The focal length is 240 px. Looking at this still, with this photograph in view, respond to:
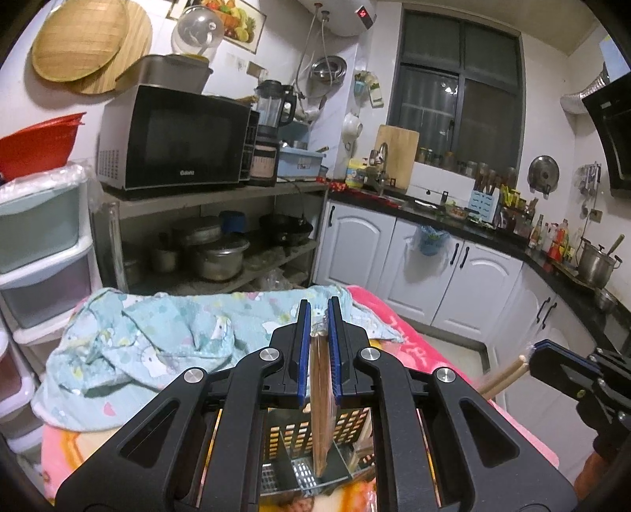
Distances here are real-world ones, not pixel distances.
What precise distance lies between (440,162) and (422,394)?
1.921 metres

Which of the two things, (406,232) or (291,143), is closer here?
(291,143)

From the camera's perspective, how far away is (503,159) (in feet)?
4.510

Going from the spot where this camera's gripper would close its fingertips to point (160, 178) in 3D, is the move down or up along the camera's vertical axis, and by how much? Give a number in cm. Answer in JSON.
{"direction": "up", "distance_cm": 21.7}

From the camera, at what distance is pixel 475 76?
4.243 ft

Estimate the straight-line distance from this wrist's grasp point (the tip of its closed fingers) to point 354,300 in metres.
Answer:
0.530

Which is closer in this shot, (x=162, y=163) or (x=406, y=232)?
(x=162, y=163)

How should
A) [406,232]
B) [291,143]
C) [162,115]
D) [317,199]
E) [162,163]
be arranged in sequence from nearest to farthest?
[162,115]
[162,163]
[291,143]
[406,232]
[317,199]

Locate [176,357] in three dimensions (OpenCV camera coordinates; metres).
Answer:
(-0.216, 0.165, 0.308)

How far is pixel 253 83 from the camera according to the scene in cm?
104.5

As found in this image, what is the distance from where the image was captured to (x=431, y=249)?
1.165 m

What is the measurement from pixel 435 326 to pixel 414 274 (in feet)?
1.282

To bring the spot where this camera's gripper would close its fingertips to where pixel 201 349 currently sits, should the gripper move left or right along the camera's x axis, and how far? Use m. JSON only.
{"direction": "left", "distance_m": 0.180}

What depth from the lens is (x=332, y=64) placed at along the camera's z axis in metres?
1.300

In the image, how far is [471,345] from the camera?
4.155 feet

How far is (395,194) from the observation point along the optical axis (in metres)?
1.719

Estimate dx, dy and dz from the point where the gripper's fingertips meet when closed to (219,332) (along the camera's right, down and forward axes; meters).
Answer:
(-0.163, 0.103, 0.245)

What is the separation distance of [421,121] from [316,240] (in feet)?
4.401

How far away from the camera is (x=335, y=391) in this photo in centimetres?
6.4

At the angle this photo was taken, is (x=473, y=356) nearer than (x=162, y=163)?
No

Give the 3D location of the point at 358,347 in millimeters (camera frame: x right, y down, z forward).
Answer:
(16, 35, 83)

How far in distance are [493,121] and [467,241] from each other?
116.8cm

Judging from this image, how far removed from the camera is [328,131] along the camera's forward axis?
1575 millimetres

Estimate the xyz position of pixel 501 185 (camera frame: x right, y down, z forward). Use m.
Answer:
(1.387, -0.492, 1.380)

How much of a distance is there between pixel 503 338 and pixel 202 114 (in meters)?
1.685

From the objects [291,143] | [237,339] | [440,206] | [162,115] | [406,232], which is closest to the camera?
[237,339]

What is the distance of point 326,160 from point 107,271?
1.467 meters
